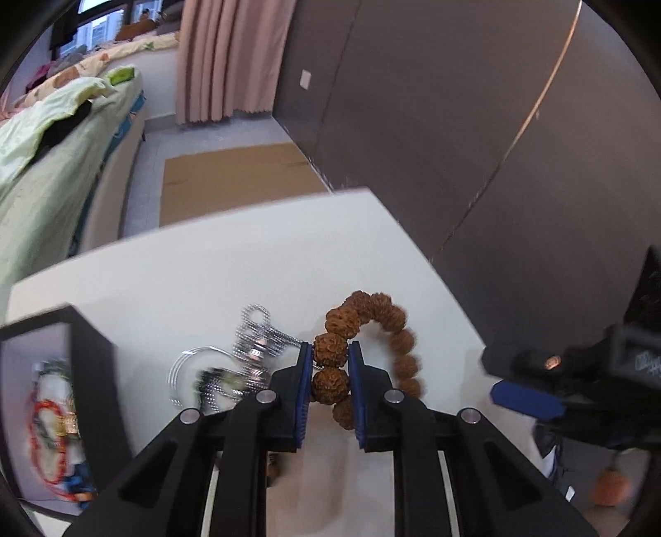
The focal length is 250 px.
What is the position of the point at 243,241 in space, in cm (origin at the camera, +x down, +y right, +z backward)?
(-3.5, -7.4, -20.4)

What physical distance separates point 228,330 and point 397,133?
71.7 cm

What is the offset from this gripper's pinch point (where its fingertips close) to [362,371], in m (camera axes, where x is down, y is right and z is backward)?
(-0.001, 0.012, 0.038)

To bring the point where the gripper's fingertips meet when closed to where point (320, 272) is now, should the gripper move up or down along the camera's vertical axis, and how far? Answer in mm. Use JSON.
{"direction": "up", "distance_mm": 44}

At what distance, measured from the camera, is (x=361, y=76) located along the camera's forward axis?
0.660 m

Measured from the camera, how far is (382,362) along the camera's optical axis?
6.79 inches

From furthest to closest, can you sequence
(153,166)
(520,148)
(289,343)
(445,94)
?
(153,166)
(445,94)
(520,148)
(289,343)

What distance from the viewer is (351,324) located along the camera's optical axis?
12.7cm

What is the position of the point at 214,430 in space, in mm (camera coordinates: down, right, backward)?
(44, -34, -60)

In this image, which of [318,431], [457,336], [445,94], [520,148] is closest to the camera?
[318,431]

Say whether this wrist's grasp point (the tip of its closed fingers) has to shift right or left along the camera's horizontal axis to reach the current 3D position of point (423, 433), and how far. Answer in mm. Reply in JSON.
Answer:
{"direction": "right", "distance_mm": 25}

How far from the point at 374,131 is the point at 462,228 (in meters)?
0.429

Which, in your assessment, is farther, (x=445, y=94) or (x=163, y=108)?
(x=163, y=108)

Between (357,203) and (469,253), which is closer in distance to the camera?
(357,203)

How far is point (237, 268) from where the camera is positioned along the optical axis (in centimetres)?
18.8

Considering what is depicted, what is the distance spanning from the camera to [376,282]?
0.691 ft

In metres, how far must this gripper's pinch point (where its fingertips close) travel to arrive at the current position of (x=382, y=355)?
0.061

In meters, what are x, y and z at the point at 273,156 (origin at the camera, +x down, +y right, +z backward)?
(-0.615, -0.276, -1.105)

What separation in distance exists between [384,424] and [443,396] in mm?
129

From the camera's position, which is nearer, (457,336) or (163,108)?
(457,336)

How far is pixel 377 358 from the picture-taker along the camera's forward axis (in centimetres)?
17.3

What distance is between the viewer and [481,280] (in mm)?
533

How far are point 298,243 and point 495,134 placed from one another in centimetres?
50.3

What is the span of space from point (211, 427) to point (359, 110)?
0.938 m

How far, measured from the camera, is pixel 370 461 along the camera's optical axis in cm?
13.1

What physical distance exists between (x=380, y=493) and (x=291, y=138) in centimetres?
148.5

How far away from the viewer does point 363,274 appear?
21.2cm
